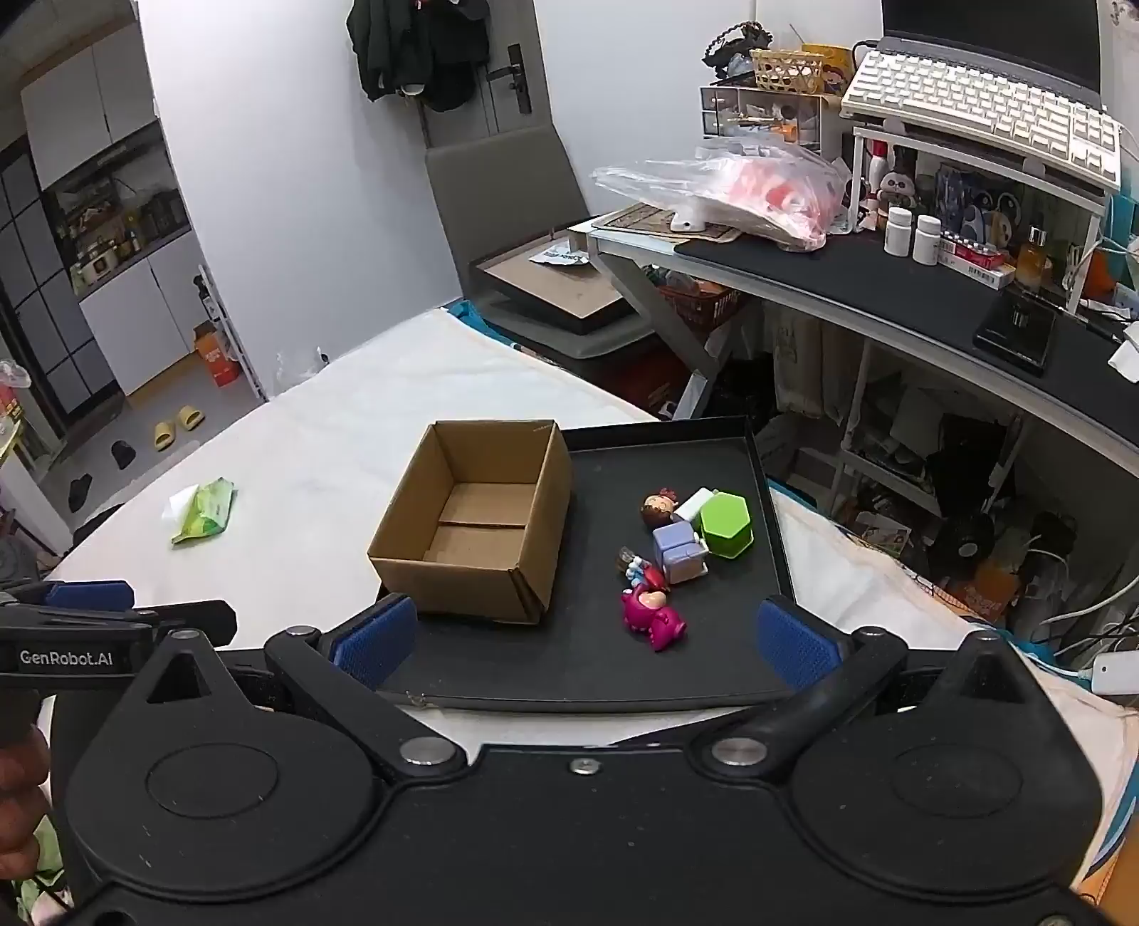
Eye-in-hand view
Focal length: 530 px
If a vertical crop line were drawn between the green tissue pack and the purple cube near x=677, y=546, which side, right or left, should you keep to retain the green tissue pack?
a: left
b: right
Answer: a: left
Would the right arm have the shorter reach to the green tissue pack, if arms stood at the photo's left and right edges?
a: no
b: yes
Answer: a: no
